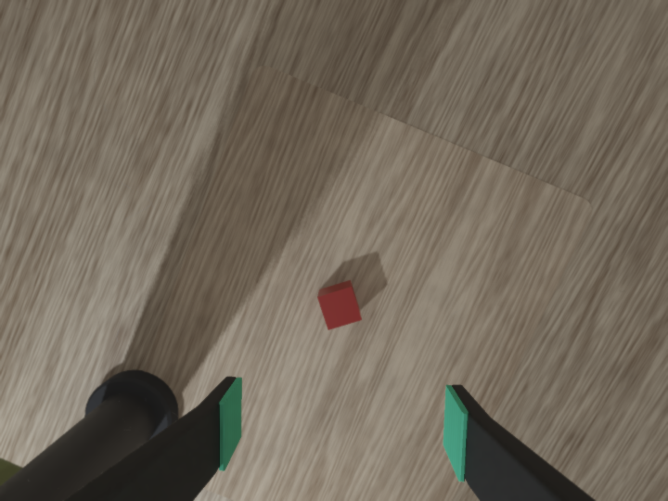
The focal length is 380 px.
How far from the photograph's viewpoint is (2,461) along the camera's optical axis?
1426 millimetres

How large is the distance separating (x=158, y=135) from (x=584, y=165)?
1.367 ft

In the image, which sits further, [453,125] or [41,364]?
[41,364]

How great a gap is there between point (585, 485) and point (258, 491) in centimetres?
35.2

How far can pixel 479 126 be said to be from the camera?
363 millimetres

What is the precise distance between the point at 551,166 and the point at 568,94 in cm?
6.8

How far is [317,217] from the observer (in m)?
0.38

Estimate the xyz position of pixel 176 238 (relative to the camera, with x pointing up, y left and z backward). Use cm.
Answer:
(1.2, 15.9, -38.2)

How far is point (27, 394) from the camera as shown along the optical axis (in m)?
0.40

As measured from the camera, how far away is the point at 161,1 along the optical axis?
35.6 cm

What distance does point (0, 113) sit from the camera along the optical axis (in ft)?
1.22

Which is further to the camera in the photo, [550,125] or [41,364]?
[41,364]

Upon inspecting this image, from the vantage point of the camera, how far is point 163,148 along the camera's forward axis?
0.37m

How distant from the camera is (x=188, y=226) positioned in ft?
1.25

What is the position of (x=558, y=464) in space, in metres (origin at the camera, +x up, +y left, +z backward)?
(-0.227, -0.239, -0.401)

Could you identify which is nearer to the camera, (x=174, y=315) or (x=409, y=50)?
(x=409, y=50)

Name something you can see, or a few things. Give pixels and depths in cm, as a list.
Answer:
- cube [339,305]: 35.1 cm

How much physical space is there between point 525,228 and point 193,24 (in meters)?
0.38
